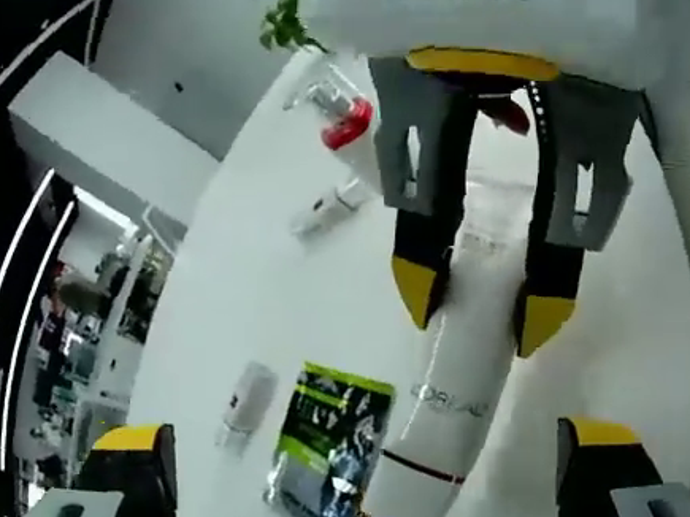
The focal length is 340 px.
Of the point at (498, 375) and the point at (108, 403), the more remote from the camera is the point at (108, 403).
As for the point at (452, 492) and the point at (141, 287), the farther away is the point at (141, 287).
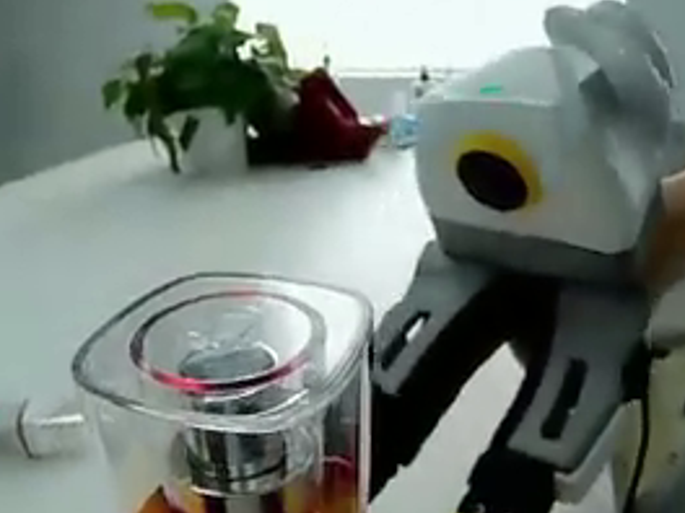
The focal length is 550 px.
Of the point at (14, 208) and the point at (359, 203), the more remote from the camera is the point at (14, 208).
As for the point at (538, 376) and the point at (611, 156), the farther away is the point at (538, 376).
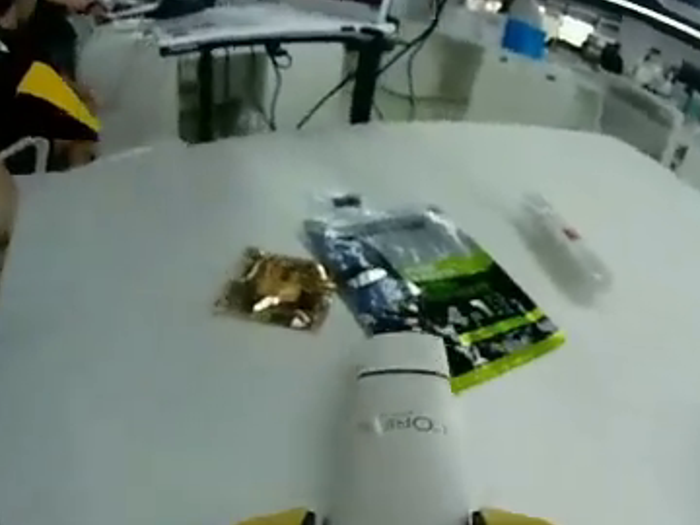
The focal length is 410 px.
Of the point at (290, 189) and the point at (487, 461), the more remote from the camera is the point at (290, 189).
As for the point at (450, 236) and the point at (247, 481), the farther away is the point at (450, 236).
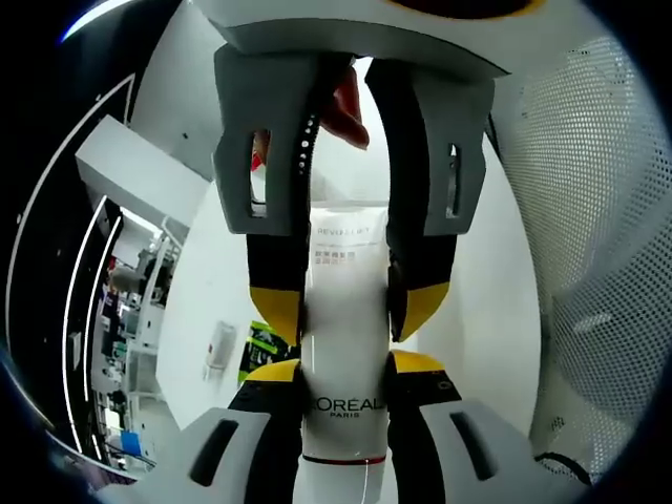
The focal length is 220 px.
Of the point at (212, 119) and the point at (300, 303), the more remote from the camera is the point at (212, 119).
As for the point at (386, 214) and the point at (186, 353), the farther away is the point at (186, 353).
